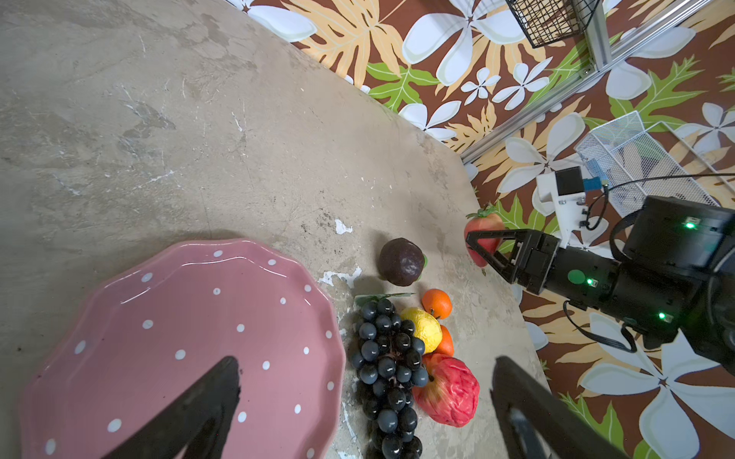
Move the jaws to point at the red apple at [448, 397]: how far each way?
Options: 0.088 m right, 0.189 m up | 0.088 m left, 0.189 m up | 0.088 m right, 0.189 m down | 0.088 m left, 0.189 m down
0.088 m right, 0.189 m down
how much to nudge the hand left or right for the lemon at [430, 332]
Options: 0.077 m left | 0.077 m right
0.077 m right
Compute the depth of the lemon at [430, 332] in camera coordinates.
Options: 0.614 m | 0.310 m
0.310 m
Forward gap along the approach axis between gripper tips and the red apple at [448, 397]?
Options: 0.106 m | 0.040 m | 0.025 m | 0.066 m
0.106 m
